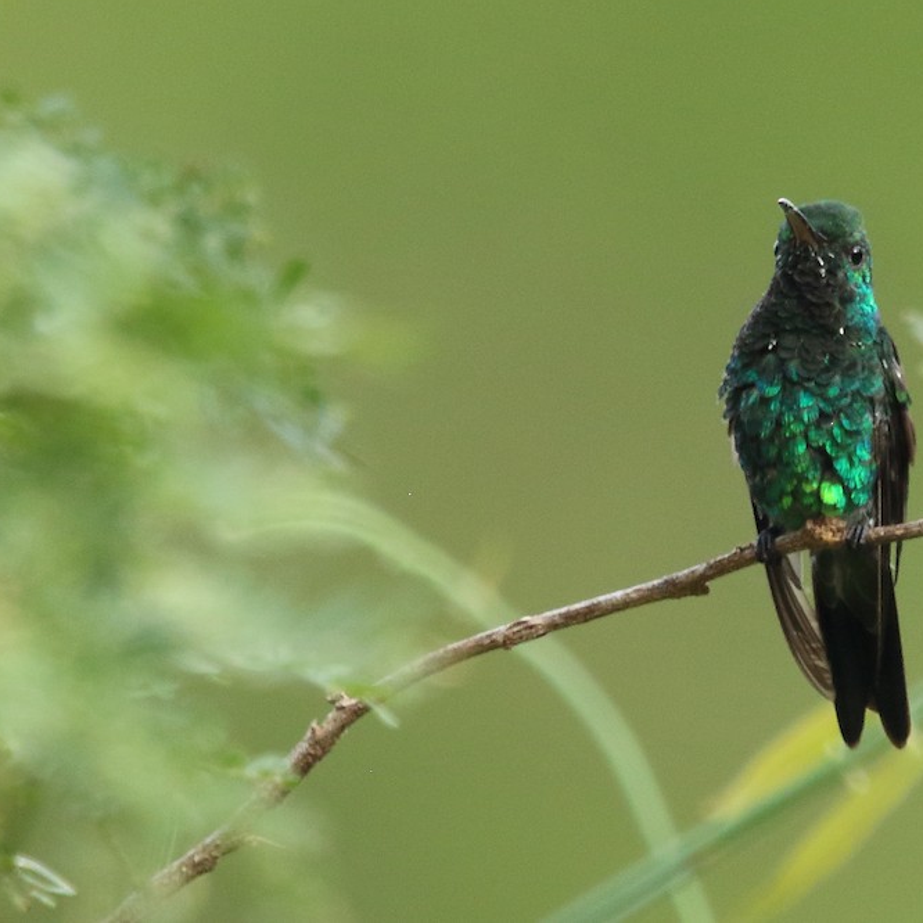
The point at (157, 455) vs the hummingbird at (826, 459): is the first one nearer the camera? yes
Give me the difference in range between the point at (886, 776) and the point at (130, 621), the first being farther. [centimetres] My estimate is 14.6 cm.
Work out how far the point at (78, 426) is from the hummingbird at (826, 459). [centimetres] roughly 21.7 cm
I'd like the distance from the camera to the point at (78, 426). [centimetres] About 20.2 cm.
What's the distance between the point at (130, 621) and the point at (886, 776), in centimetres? I'd say 16.9 cm.
